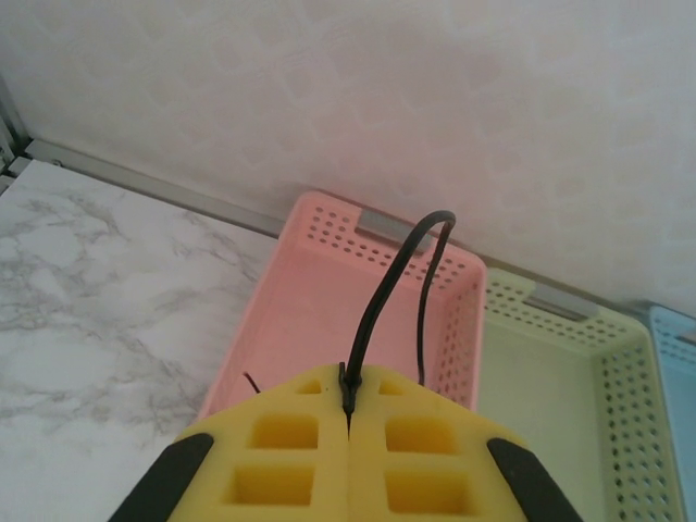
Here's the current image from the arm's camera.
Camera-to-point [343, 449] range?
6.3cm.
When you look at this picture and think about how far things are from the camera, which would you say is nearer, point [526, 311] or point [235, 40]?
Going with point [235, 40].
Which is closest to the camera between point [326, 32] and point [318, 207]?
That would be point [326, 32].
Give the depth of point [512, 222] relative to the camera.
Point [512, 222] sits about 43.6cm away.
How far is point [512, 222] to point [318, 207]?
Approximately 20.1cm.
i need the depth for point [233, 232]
The camera is 48.3cm from point [233, 232].
